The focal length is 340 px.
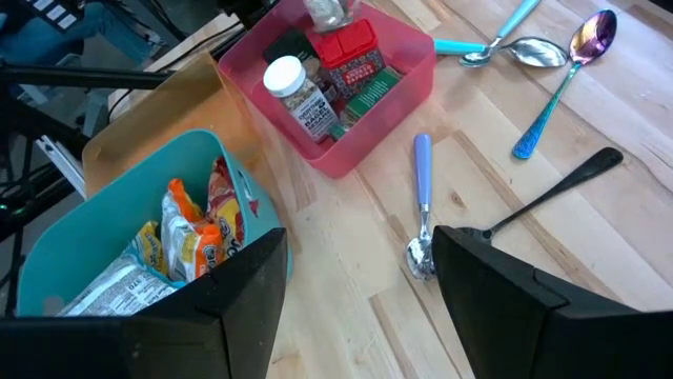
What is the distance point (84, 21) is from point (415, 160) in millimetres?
1685

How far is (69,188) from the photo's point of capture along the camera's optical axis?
0.623 metres

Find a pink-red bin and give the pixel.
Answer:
(405, 73)

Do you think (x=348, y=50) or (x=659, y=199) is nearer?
(x=659, y=199)

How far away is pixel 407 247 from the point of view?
337mm

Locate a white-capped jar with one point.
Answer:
(286,78)

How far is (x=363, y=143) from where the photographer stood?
380 mm

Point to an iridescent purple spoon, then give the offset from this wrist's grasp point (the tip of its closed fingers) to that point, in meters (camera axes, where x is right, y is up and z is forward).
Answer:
(589, 31), offset (0.249, 0.177, 0.234)

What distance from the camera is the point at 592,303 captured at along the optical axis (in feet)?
0.203

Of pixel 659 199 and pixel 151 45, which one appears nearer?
pixel 659 199

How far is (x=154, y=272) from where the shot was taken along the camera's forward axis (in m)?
0.354

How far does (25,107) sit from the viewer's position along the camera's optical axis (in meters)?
0.485

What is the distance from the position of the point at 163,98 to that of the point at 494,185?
479mm

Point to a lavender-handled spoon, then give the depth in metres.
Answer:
[422, 173], 0.363 metres

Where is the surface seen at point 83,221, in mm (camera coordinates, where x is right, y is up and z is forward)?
(-292, -40, 395)

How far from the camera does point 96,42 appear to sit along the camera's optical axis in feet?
5.047

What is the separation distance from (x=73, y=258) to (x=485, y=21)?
1.885ft

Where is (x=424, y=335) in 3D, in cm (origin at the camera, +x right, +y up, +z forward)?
(8.2, -13.4, 31.0)

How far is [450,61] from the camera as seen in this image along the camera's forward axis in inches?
16.28

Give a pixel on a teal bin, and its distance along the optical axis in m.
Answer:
(116, 237), 0.423 m

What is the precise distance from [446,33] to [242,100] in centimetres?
29.6
